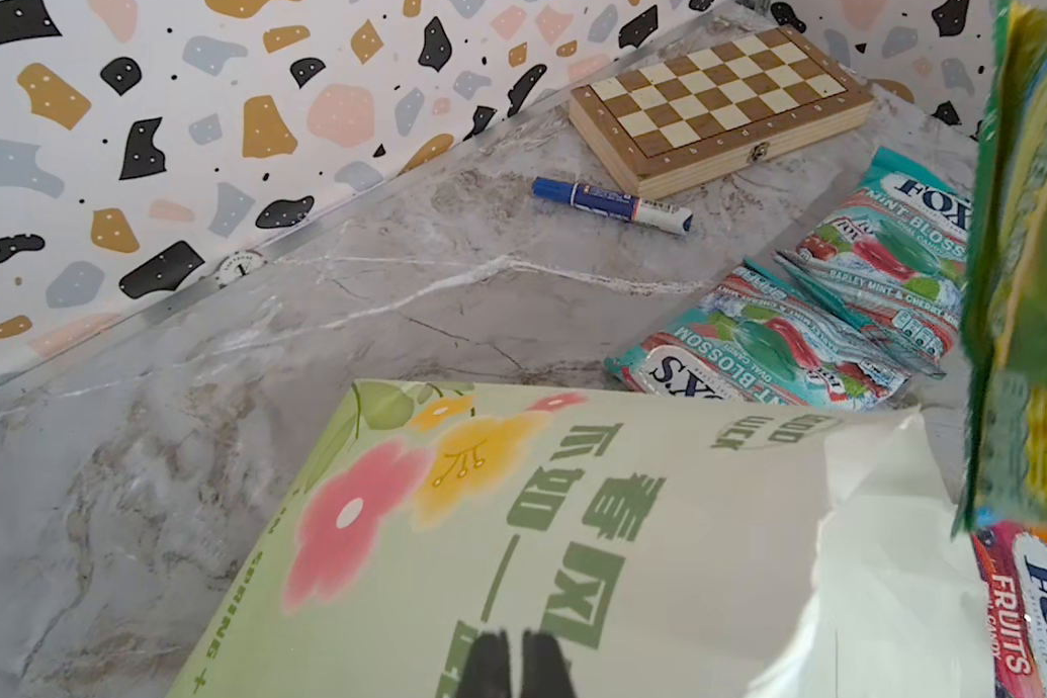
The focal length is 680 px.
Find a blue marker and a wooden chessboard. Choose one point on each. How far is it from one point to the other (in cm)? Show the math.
Blue marker: pixel (608, 202), depth ≈ 54.2 cm
Wooden chessboard: pixel (675, 122), depth ≈ 57.4 cm
Offset in the image plane ≈ 9.0 cm
Depth offset = 57.4 − 54.2 = 3.2 cm
Distance = √(offset in the image plane² + depth offset²) = √(9.0² + 3.2²) = 9.6 cm
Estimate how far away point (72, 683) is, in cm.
35.4
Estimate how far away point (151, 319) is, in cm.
50.6
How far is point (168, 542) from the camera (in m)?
0.397
